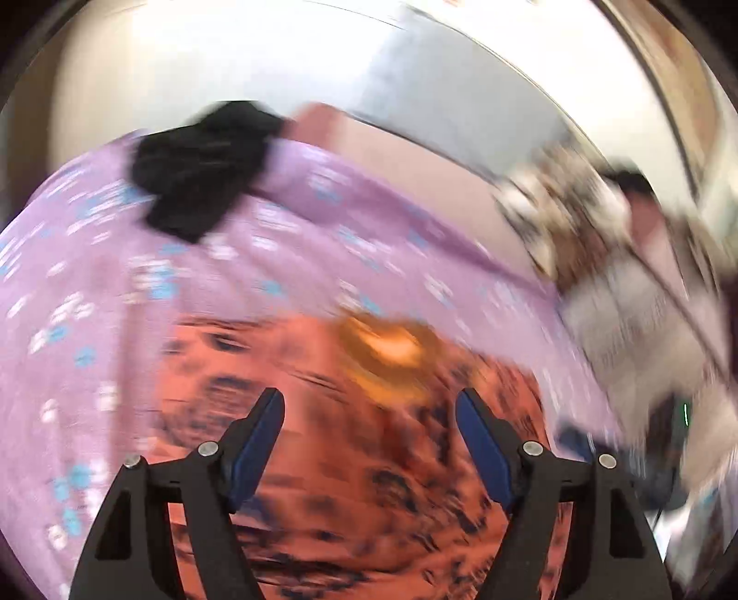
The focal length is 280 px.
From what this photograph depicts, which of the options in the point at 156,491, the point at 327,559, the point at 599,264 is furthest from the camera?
the point at 599,264

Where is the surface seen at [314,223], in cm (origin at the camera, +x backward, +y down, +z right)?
(-45.8, -16.0, -9.1)

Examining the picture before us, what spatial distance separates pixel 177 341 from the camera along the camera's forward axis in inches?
7.79

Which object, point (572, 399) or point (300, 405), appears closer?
point (300, 405)

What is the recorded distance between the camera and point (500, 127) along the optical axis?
1.863 ft

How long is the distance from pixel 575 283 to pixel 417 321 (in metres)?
0.671

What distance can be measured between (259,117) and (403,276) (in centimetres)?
42.9

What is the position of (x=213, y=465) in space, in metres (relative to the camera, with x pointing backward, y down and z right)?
(-0.065, 0.043, -0.045)

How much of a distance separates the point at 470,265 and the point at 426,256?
119mm

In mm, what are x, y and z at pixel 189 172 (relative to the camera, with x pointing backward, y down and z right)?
(-323, -219, -269)

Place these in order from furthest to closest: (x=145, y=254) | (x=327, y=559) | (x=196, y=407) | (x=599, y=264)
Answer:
(x=599, y=264) > (x=145, y=254) > (x=196, y=407) > (x=327, y=559)

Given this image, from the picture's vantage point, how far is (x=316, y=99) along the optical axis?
0.584 m

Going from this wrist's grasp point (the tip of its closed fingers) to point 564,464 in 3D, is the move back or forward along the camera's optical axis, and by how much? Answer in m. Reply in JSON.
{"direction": "back", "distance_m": 0.068}

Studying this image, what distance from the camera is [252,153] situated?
0.429m

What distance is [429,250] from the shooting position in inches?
21.86

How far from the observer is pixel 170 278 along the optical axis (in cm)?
26.7

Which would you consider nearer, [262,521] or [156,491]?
[156,491]

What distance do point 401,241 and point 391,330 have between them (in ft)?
0.827

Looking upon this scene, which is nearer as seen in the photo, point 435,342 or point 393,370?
point 393,370

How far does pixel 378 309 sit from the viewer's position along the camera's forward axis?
15.03 inches

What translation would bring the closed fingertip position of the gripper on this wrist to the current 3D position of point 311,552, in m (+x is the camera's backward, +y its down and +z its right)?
(-0.006, 0.120, -0.037)

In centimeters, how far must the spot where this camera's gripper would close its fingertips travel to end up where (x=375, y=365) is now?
16.6

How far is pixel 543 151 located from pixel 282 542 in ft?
3.194

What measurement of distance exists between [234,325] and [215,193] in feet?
0.878

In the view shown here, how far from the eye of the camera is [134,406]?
161 millimetres

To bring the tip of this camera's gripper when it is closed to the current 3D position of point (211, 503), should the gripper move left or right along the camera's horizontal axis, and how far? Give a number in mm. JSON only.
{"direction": "left", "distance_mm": 39}

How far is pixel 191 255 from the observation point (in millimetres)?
305
